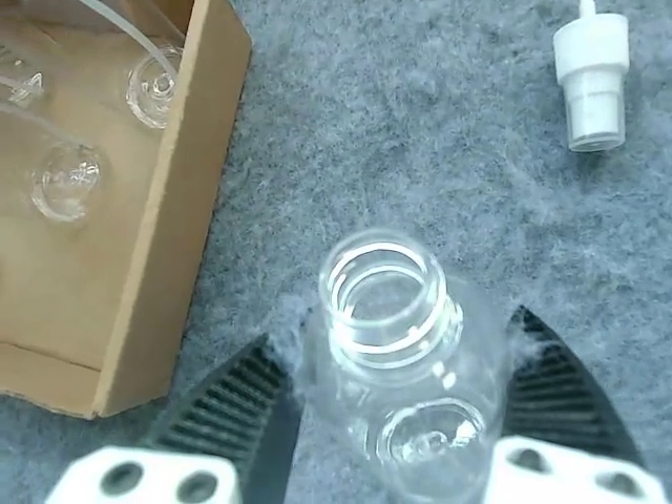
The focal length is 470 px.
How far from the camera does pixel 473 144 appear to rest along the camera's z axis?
0.586 feet

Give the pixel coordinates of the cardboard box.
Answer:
(169,210)

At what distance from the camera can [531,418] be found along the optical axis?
0.087 m

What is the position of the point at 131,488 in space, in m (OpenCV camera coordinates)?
(-0.031, 0.036, 0.072)

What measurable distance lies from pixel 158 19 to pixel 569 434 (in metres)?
0.201

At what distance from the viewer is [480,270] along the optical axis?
17.2 centimetres

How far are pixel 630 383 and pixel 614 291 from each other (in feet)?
0.101

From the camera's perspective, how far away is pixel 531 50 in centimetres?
17.9

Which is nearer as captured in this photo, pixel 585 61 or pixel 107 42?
pixel 585 61

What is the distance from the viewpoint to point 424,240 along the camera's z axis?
177 mm

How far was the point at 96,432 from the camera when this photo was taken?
19.4cm

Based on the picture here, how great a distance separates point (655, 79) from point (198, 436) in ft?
0.613

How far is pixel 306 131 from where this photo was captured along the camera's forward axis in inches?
7.57

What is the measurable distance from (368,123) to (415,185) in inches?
1.25

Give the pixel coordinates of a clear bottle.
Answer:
(391, 348)

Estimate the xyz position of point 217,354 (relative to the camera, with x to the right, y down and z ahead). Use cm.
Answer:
(-4.6, 4.1, 18.8)

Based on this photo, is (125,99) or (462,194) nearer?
(462,194)

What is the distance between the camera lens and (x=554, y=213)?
0.169 meters

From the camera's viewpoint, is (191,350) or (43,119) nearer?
(191,350)
